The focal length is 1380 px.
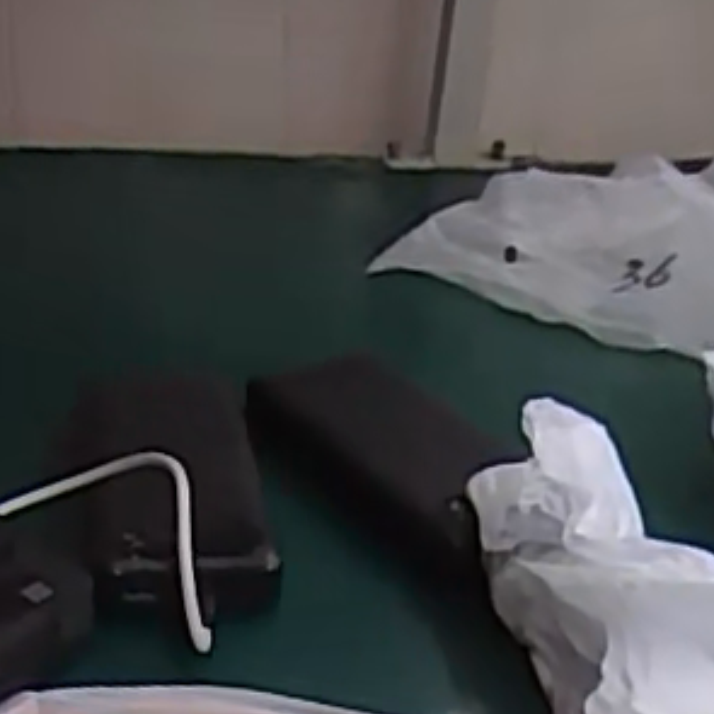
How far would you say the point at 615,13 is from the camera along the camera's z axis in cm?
110.2

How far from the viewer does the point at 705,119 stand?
120.1 centimetres

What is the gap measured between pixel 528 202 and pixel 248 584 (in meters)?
0.400

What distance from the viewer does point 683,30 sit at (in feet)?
3.726

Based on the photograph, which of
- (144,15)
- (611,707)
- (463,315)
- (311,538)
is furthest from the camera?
(144,15)

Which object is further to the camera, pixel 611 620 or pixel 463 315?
pixel 463 315

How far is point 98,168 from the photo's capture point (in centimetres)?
97.5

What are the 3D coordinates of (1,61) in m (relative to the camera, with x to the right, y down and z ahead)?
(-0.263, -0.218, 1.015)

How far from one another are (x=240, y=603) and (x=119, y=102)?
0.579 m

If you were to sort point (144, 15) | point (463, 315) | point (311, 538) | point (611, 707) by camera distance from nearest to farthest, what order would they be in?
point (611, 707) → point (311, 538) → point (463, 315) → point (144, 15)

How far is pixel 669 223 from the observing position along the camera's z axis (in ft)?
2.639

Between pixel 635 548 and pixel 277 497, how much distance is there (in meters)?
0.177

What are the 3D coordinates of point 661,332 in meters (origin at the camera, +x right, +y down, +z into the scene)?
(0.157, -0.012, 0.741)

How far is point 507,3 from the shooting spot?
1054 millimetres

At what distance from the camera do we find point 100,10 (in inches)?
38.44

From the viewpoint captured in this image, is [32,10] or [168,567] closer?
[168,567]

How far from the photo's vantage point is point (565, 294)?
0.787 meters

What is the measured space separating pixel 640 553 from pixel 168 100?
618mm

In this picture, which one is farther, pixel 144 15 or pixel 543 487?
pixel 144 15

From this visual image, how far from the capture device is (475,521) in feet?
1.726

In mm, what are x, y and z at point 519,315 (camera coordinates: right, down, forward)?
(89, -22, 782)

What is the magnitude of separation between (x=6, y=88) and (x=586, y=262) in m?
0.473

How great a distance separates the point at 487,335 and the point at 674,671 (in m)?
0.382
